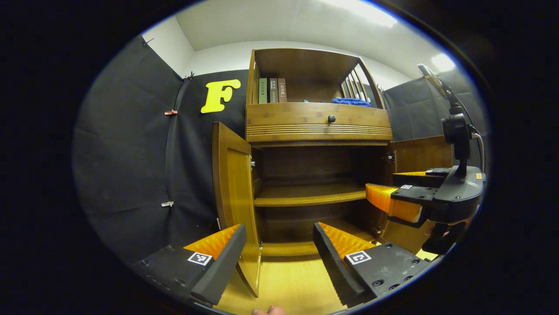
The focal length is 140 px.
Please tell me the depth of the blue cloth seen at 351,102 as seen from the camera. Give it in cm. Depth: 53.0cm.
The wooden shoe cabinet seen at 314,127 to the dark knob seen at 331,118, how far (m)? Approximately 0.068m.
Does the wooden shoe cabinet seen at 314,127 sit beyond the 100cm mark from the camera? no
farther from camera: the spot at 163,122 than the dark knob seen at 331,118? yes
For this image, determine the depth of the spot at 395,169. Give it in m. It's roughly 0.374m from the lens.
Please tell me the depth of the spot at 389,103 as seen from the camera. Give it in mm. 1017mm.
